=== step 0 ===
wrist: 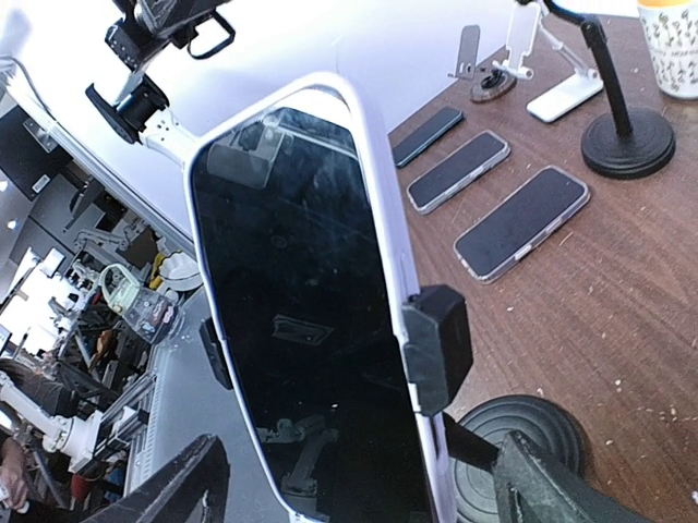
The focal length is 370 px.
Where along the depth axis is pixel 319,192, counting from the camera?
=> Roughly 9.3 cm from the viewpoint.
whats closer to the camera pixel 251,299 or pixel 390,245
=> pixel 390,245
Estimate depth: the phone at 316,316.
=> Approximately 10.4 cm.
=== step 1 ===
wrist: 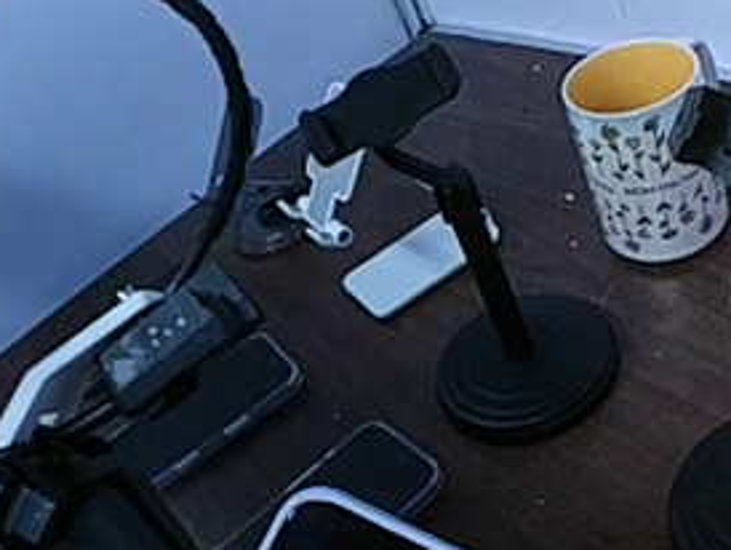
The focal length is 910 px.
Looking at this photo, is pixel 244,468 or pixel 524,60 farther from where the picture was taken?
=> I think pixel 524,60.
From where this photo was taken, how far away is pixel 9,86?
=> Somewhere near 79.6 cm.
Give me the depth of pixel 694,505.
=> Somewhere near 41.0 cm.
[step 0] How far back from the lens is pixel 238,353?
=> Roughly 12.0 cm.
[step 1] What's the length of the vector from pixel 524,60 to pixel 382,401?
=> 41.9 cm
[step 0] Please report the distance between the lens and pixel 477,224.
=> That's 38.8 cm.
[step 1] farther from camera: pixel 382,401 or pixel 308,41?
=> Probably pixel 308,41.
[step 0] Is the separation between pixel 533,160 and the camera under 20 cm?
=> nope
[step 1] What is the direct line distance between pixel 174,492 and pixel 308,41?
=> Close to 56.7 cm.
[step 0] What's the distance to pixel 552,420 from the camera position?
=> Close to 22.0 cm.
